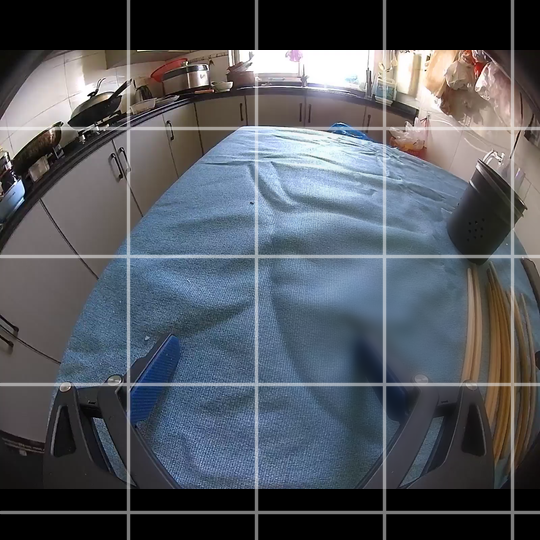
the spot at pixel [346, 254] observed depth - 15.3cm.
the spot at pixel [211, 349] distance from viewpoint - 11.0cm.
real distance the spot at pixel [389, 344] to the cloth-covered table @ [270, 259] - 10.1cm.
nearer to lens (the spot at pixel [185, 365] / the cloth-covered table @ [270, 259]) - The spot at pixel [185, 365].
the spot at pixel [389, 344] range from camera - 10.9cm.
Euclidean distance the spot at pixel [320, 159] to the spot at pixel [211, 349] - 28.2cm.
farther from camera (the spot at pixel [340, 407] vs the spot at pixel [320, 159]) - The spot at pixel [320, 159].
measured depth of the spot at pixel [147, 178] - 83.1cm.
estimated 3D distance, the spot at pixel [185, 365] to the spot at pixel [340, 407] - 8.9cm.
